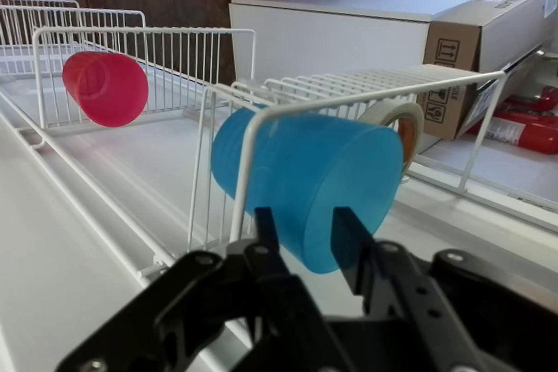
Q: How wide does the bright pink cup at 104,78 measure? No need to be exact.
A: 4 inches
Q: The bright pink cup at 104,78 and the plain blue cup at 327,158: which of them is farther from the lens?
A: The bright pink cup
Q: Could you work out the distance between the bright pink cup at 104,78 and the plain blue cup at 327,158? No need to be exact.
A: 13 inches
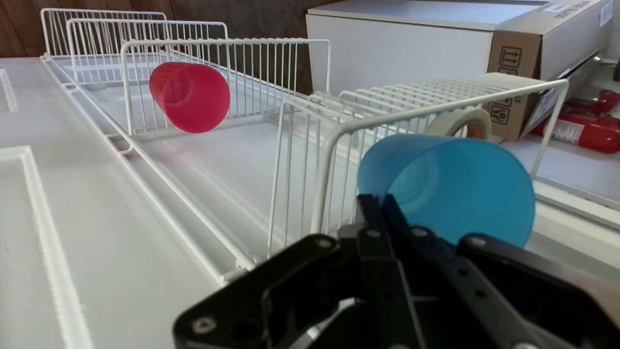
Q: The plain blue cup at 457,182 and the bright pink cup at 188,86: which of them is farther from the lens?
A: The bright pink cup
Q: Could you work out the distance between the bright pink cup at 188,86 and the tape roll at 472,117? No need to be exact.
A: 12 inches
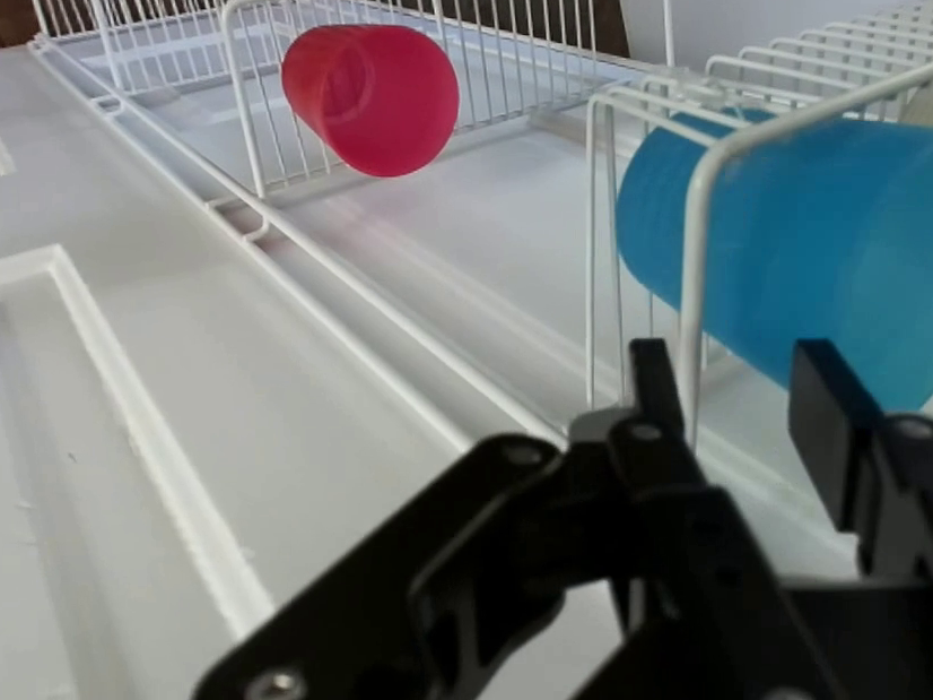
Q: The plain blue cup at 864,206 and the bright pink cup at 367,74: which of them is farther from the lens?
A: The bright pink cup
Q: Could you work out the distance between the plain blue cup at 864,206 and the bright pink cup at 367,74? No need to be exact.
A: 12 inches
